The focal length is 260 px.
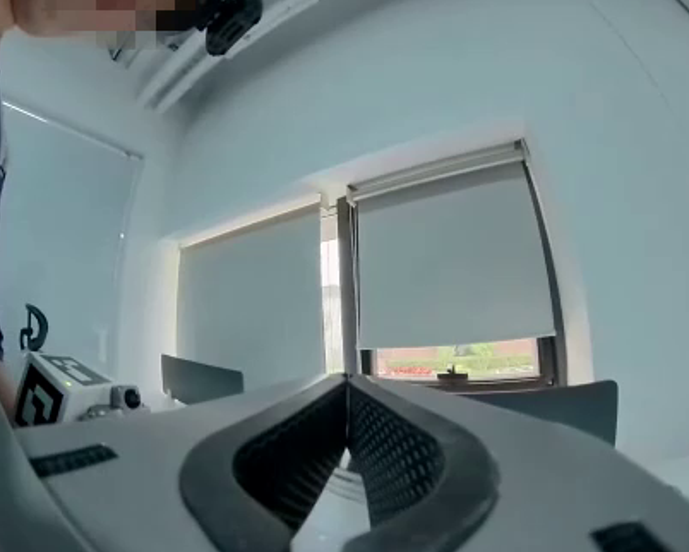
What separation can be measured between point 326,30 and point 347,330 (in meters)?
1.655

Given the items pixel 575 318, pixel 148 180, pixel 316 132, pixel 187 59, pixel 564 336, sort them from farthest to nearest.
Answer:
pixel 148 180 > pixel 187 59 > pixel 316 132 > pixel 564 336 > pixel 575 318

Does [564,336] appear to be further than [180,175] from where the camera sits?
No

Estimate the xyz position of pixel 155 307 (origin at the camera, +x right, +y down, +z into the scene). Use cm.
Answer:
(-130.9, 23.9, 158.4)

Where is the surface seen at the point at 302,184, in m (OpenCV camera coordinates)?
(-0.181, -0.389, 1.053)

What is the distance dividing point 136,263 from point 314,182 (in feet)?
4.604

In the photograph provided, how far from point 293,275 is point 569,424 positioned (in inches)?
43.03

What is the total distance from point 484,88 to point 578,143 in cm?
36.2

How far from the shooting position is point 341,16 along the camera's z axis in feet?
3.603

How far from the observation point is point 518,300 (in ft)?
2.498

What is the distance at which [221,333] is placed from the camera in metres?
1.372

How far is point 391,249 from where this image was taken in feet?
3.257

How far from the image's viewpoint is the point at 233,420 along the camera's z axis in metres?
0.076

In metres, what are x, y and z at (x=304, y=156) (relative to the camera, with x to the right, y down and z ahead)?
(-0.174, -0.500, 1.018)

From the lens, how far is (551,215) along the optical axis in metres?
0.667

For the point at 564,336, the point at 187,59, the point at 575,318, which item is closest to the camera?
the point at 575,318

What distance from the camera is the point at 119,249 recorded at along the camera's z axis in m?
1.403

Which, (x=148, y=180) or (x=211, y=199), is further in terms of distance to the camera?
(x=148, y=180)

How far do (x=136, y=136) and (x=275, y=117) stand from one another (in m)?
1.214

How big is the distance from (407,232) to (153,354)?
70.63 inches

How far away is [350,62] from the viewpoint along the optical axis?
38.85 inches

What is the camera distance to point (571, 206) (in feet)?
1.751

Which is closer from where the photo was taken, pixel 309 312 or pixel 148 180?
pixel 309 312
